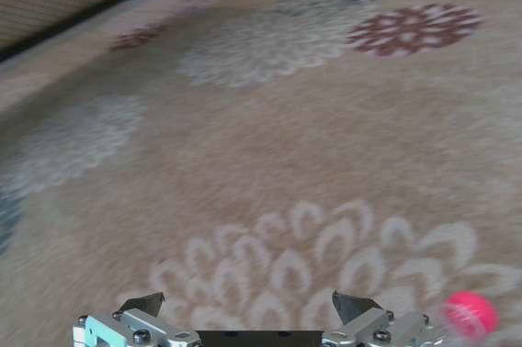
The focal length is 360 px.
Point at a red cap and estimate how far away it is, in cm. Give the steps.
Location: (471, 316)
Endpoints: (456, 329), (486, 299)
Span in the image = sqrt((486 - 456)^2 + (329 - 299)^2) = 42 px
Real span: about 2.9 cm
Depth = focal length * real span / span in the image = 360 * 2.9 / 42 = 24.9 cm
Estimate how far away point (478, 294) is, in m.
0.292
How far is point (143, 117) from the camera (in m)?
0.698
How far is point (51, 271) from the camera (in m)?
0.458
